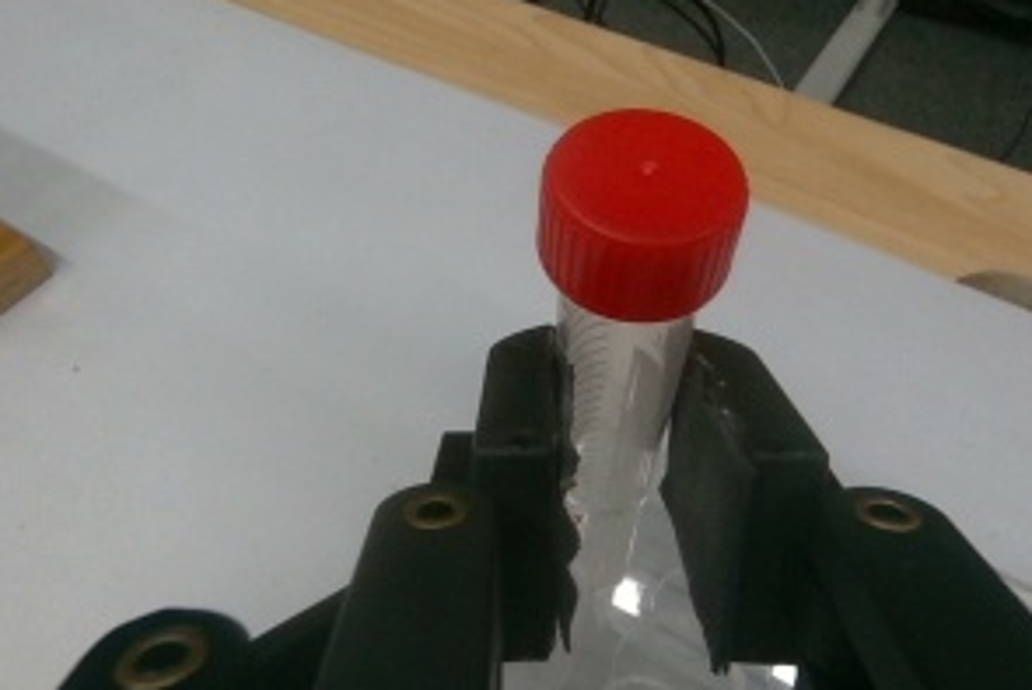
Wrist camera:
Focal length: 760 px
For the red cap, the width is 16 millimeters.
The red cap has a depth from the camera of 61 millimeters.
